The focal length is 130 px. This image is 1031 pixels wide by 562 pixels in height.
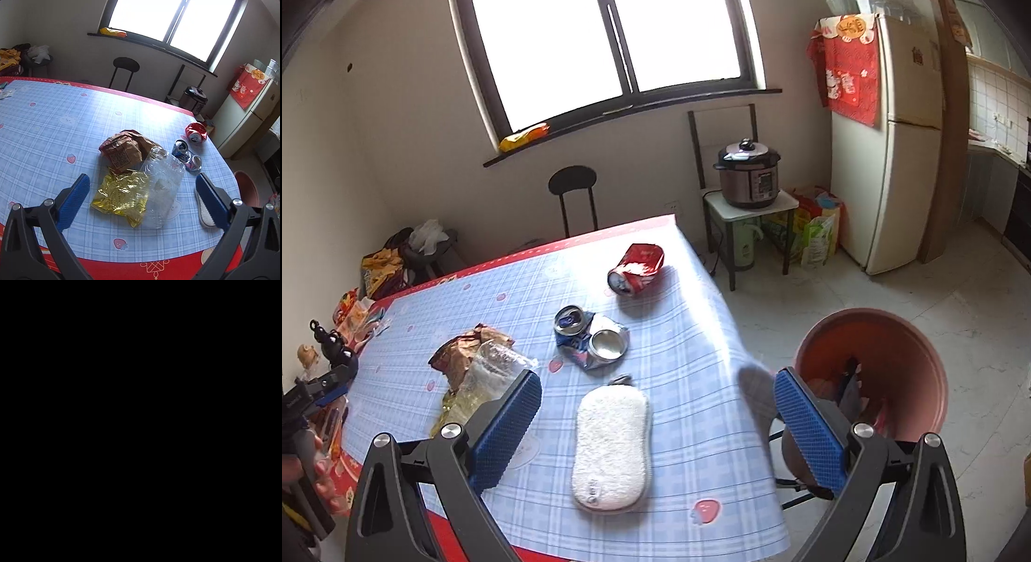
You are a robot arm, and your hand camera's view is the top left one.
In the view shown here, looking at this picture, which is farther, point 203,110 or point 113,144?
point 203,110

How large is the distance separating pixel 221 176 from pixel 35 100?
77.3cm

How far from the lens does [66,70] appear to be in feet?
3.541

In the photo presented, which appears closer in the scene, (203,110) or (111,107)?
(111,107)

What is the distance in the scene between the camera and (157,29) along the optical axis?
1040 mm

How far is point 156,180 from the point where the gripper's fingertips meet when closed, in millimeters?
171

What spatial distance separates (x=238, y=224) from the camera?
44mm

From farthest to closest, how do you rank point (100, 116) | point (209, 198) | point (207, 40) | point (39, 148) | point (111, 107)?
point (207, 40), point (111, 107), point (100, 116), point (39, 148), point (209, 198)

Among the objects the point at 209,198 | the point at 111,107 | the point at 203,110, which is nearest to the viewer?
the point at 209,198

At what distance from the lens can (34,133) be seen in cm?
30.7

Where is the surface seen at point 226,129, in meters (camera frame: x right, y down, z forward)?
(1.141, -0.142, 1.494)

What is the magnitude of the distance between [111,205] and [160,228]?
0.410ft

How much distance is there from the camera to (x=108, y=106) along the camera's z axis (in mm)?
500

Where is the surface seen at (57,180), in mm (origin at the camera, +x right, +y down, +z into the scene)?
(-193, 94, 255)

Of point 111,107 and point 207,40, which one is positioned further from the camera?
point 207,40

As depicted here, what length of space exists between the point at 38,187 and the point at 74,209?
0.244 meters

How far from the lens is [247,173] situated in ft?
5.718

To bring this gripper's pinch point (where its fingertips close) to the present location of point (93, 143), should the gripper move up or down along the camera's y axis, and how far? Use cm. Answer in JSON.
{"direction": "up", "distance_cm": 2.4}

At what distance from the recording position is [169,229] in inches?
10.11

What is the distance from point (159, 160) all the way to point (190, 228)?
0.203 metres

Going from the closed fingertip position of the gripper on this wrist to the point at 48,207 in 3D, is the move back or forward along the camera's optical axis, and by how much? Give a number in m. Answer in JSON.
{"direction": "back", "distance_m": 0.073}

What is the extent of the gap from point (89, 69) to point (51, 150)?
115.8 cm

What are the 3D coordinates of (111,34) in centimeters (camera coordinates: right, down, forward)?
(-26.6, -96.0, 90.3)

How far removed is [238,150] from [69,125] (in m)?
2.237

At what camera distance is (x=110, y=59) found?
1.107 m

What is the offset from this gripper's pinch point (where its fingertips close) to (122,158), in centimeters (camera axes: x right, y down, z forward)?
(-4.4, 0.9, 16.7)

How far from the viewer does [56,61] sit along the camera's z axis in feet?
3.193
